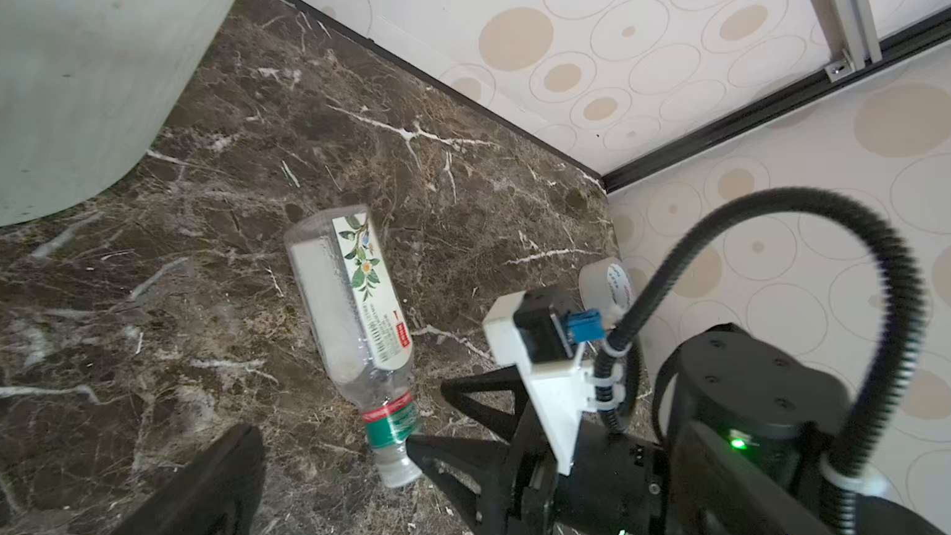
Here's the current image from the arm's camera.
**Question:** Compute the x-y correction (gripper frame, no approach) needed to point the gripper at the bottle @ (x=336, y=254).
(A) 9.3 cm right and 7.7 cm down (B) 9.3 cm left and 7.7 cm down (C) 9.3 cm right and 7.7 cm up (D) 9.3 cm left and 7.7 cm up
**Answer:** B

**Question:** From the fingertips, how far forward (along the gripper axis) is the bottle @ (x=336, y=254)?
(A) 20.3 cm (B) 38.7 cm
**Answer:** A

